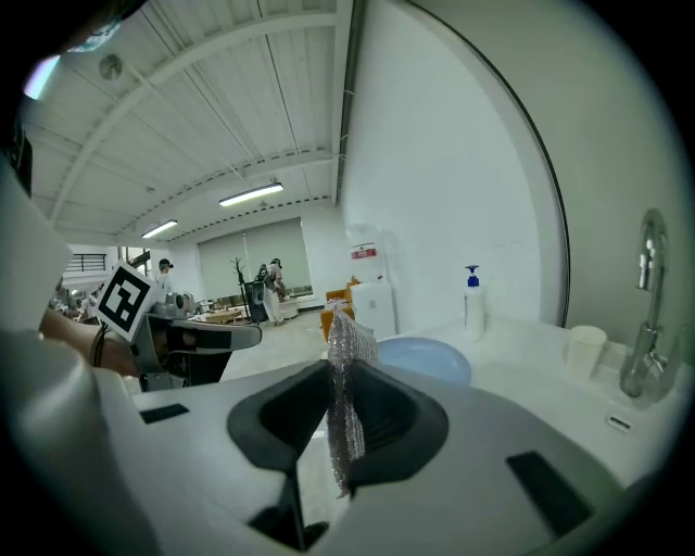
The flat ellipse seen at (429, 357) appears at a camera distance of 0.33 m.
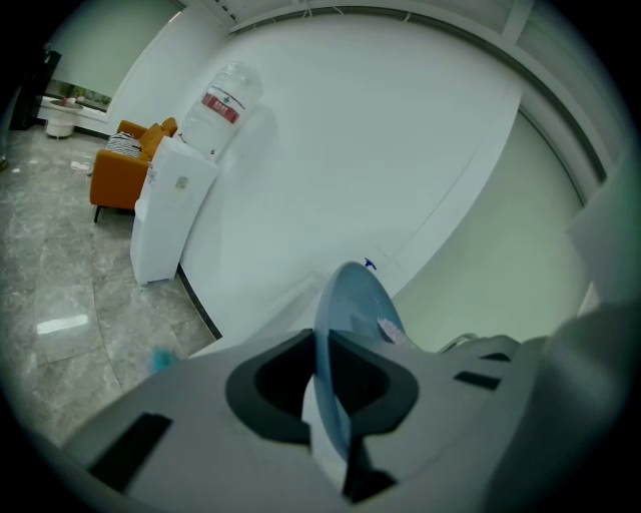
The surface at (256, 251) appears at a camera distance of 0.64 m.
